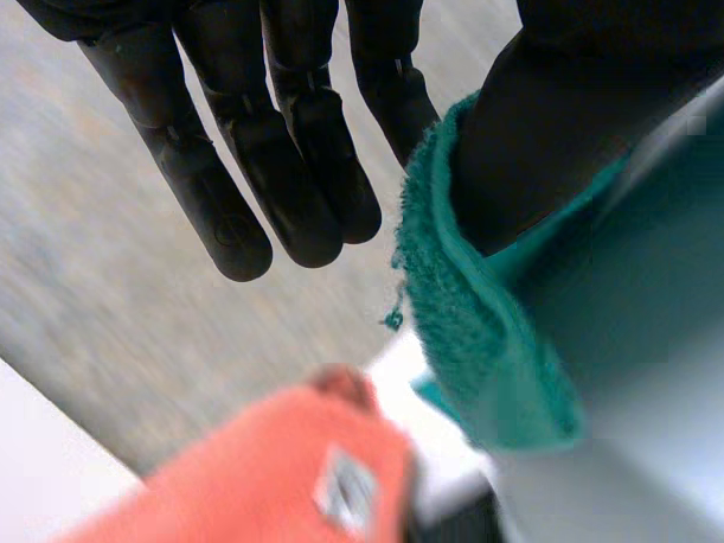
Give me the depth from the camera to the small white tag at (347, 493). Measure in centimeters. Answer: ~26.4 centimeters
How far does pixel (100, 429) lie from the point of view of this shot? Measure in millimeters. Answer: ~572 millimeters
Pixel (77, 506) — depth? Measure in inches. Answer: ~19.4 inches
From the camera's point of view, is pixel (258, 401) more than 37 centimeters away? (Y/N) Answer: Y
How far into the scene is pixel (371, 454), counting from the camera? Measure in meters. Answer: ~0.300 meters
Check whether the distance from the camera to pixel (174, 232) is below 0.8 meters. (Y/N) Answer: Y
